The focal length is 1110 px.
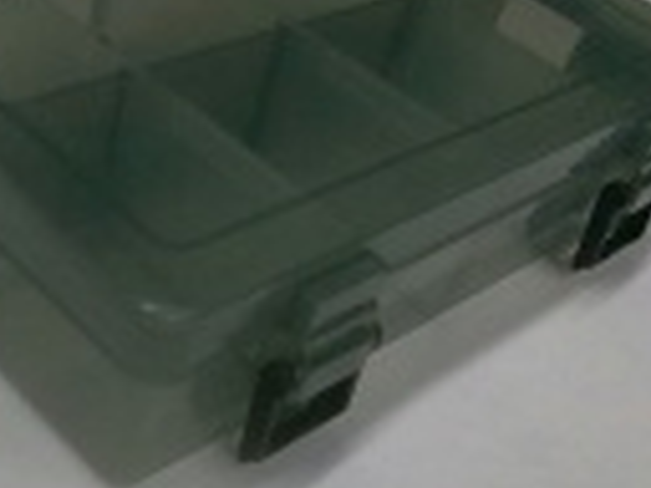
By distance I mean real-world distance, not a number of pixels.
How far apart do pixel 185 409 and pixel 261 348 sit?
0.66 inches

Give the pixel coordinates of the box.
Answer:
[226, 119]

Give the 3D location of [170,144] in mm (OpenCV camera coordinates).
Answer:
(-29, -18, 203)

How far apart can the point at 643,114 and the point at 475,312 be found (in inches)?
2.19

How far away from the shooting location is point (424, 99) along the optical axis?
28.4 centimetres

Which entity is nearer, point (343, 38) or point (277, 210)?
point (277, 210)

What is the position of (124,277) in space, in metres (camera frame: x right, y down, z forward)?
(-0.031, 0.005, 0.170)

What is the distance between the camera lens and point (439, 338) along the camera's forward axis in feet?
0.838

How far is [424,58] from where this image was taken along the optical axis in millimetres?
290

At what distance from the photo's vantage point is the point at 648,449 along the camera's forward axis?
24.8cm

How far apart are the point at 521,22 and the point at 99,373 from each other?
17.2 cm

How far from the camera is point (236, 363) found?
0.188 meters

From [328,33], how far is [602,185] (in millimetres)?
73

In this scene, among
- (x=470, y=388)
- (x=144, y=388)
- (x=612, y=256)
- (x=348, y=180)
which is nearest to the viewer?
(x=144, y=388)

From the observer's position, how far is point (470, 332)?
26.0cm

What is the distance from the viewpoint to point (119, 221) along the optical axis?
0.180 metres

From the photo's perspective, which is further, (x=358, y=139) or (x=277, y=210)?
(x=358, y=139)

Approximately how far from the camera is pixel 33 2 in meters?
0.229
